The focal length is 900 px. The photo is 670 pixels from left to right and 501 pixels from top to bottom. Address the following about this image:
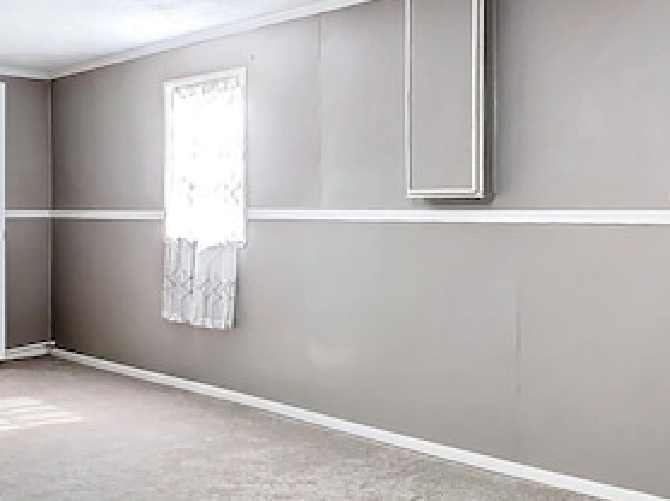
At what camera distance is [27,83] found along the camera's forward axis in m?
7.18

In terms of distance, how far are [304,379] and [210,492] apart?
1420mm

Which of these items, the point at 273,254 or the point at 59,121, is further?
the point at 59,121

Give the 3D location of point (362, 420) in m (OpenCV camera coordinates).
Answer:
(0.14, 0.89, 4.83)

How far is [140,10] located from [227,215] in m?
1.35

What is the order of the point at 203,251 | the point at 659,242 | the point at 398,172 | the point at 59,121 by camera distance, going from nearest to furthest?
1. the point at 659,242
2. the point at 398,172
3. the point at 203,251
4. the point at 59,121

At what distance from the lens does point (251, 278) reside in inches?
215

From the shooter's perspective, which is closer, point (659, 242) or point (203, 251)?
point (659, 242)

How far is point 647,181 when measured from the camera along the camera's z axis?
3717 millimetres

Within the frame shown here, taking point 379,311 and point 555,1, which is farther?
point 379,311

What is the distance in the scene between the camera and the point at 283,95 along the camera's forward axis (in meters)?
5.23

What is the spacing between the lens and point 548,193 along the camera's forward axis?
4.02m

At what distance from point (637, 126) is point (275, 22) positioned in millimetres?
2319

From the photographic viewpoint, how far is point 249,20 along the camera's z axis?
5368mm

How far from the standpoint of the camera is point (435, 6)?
423 centimetres

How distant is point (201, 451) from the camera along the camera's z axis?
14.5 feet

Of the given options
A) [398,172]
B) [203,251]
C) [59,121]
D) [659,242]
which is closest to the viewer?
[659,242]

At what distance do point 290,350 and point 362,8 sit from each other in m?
1.96

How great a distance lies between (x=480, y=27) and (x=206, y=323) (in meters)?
2.61

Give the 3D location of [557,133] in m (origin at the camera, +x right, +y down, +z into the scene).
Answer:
(0.95, -0.51, 3.97)

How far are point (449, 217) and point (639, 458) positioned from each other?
4.44 ft

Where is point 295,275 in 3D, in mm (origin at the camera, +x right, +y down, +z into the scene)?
(-237, 142, 5203)

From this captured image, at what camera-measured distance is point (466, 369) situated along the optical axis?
4.34 meters
